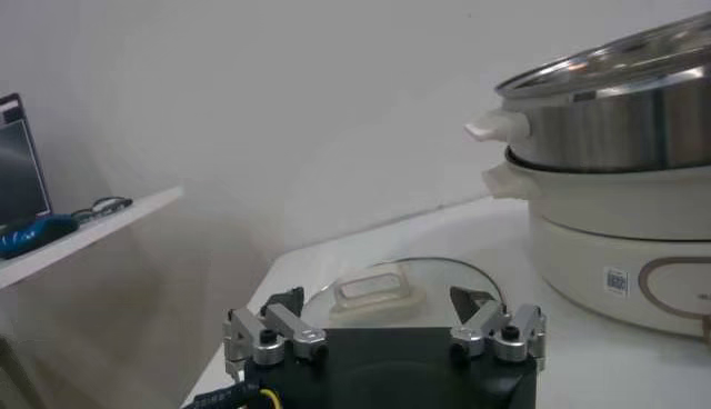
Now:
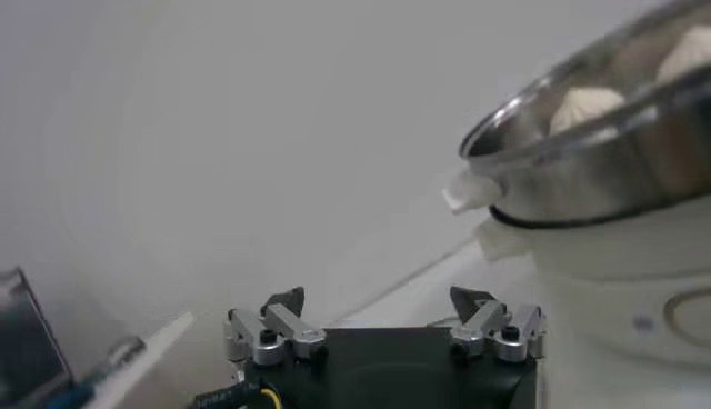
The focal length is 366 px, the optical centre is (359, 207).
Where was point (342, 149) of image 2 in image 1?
[375, 75]
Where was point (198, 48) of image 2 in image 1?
out of view
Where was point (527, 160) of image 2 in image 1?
[565, 97]
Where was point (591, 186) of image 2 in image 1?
[618, 134]
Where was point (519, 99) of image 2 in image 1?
[568, 62]
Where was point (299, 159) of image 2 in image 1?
[330, 72]
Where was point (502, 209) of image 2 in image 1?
[519, 154]
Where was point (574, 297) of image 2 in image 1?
[559, 249]
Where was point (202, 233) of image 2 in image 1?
[216, 120]
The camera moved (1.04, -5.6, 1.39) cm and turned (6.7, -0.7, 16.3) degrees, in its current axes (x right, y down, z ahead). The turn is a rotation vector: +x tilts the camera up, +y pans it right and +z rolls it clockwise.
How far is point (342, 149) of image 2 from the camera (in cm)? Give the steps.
Match in image 1: (375, 75)
Lens distortion: small
With the camera's turn undone = (375, 75) rotated by (-6.7, 0.7, -16.3) degrees = (348, 121)
Disparity in y = 121 - 149 = -28 px
Pixels from centre = 121 - 207 = -86 px
Depth = (focal length × move down - pixels from centre × move ahead) / disparity = (366 × (-5.6) - (-86) × 1.39) / (-28) = (-2049.6 - (-119.54)) / (-28) = -1930.06 / (-28) = 68.9 cm
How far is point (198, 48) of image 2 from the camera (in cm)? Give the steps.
Match in image 1: out of view, so can't triangulate
Estimated depth ≈ 65.4 cm
